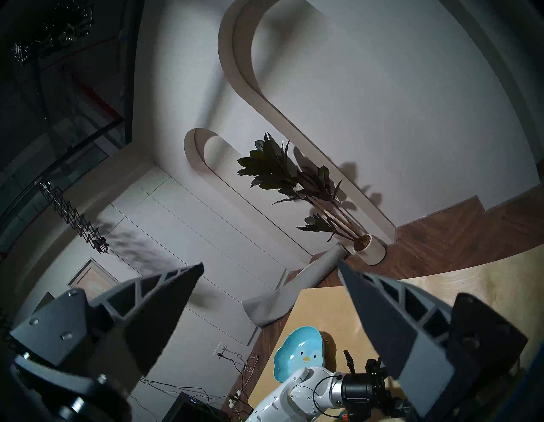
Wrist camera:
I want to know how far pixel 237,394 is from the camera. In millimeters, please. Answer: 1962
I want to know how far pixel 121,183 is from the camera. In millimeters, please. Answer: 2425
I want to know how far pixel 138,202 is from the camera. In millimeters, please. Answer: 2451
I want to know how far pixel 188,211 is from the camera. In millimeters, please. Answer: 2735
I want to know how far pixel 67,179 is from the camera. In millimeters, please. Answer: 3583
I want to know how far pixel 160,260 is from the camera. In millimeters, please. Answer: 2343
